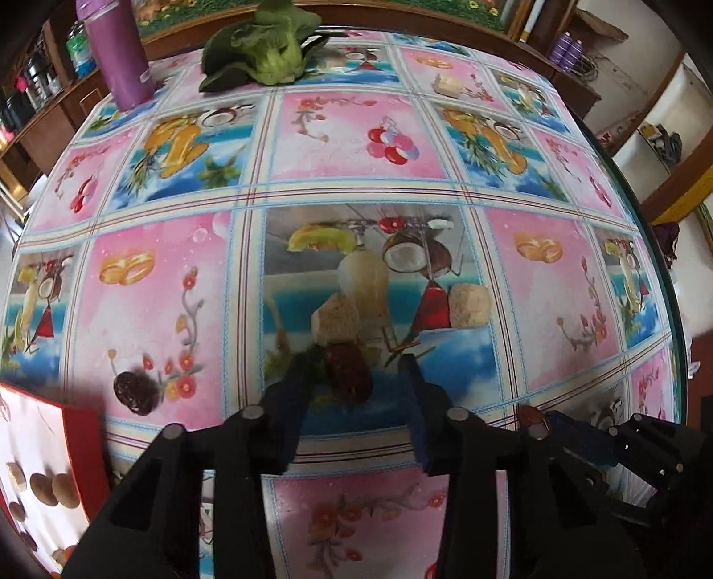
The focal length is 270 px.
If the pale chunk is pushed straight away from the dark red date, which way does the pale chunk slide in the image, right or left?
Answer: right
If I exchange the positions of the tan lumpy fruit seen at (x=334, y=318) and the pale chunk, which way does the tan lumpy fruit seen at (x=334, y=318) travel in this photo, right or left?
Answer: right
